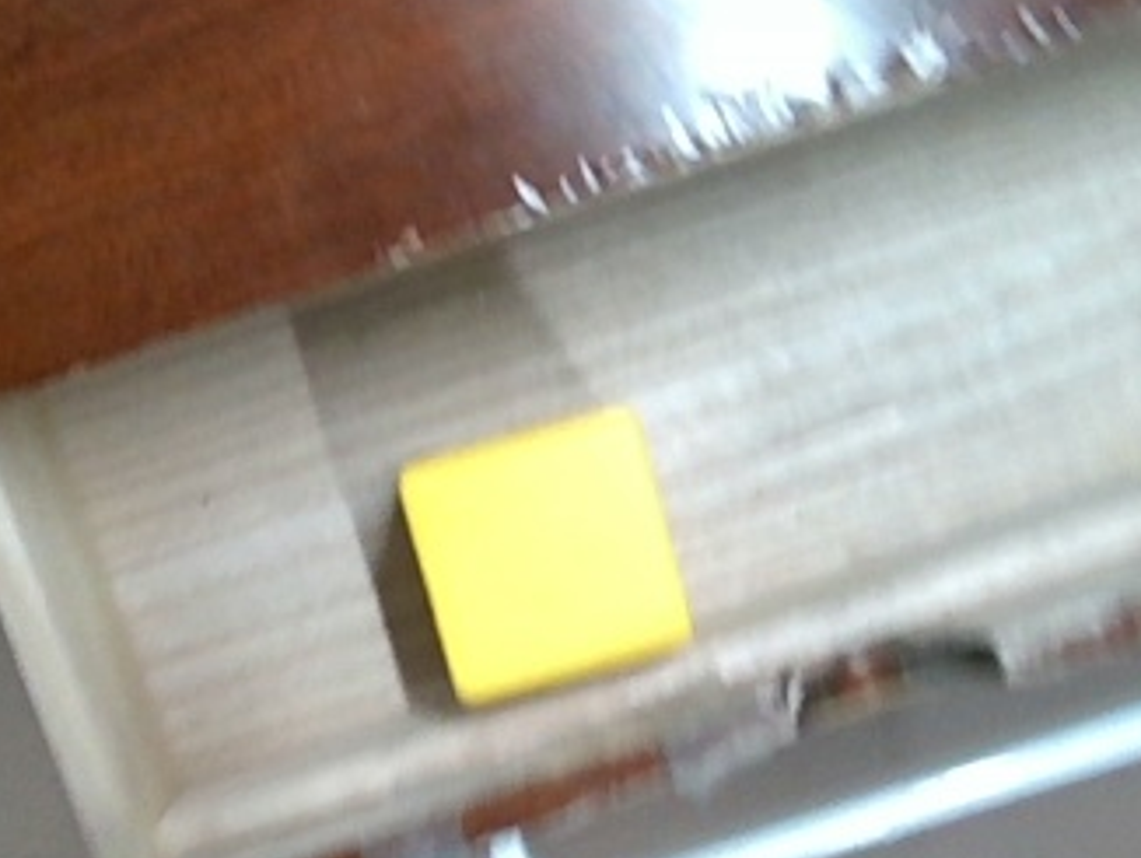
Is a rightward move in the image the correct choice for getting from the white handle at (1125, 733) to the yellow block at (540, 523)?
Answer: No
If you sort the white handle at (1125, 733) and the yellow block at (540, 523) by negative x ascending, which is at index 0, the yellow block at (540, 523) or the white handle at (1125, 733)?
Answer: The white handle
